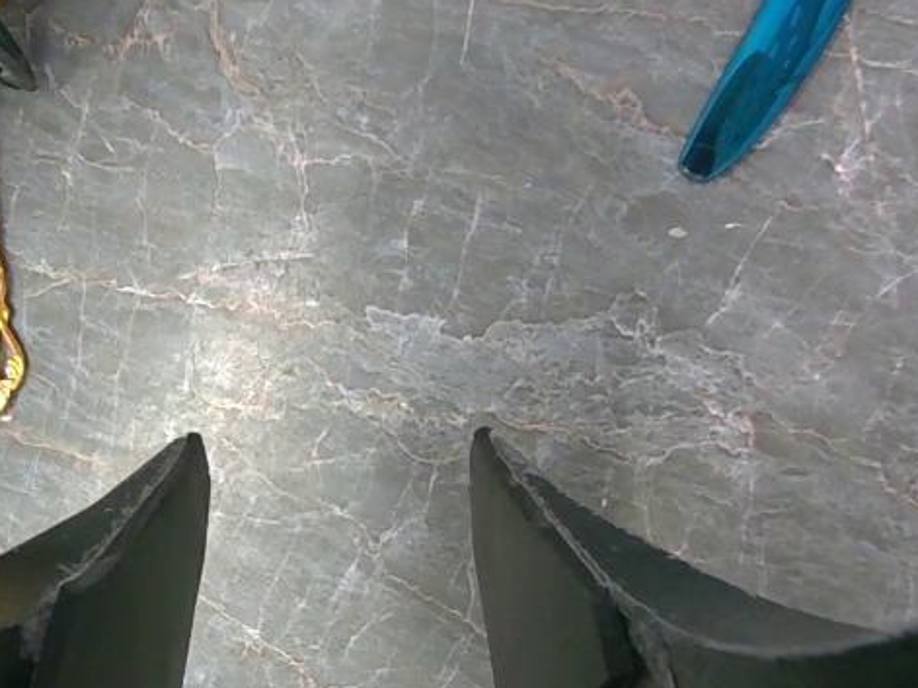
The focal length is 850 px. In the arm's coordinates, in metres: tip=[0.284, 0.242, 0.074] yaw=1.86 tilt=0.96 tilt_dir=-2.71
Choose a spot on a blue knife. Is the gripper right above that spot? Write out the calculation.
Blue knife: at (807, 0)
Going straight down, the gripper lands at: (393, 439)
Gap right in the picture ~ 0.098 m
Gap up in the picture ~ 0.102 m
Picture right, in the arm's axes = (cos(yaw), sin(yaw)) = (cos(1.86), sin(1.86)) = (-0.285, 0.958)
Picture up, in the arm's axes = (-sin(yaw), cos(yaw)) = (-0.958, -0.285)
Move = gap right * picture right + gap up * picture up = 0.098 * (-0.285, 0.958) + 0.102 * (-0.958, -0.285) = (-0.126, 0.065) m
New position = tip + move = (0.284, 0.242) + (-0.126, 0.065) = (0.158, 0.307) m
Length of the move = sqrt((-0.126)**2 + 0.065**2) = 0.142 m
Lined up (within 0.02 m)? 0.142 >= 0.02, so no
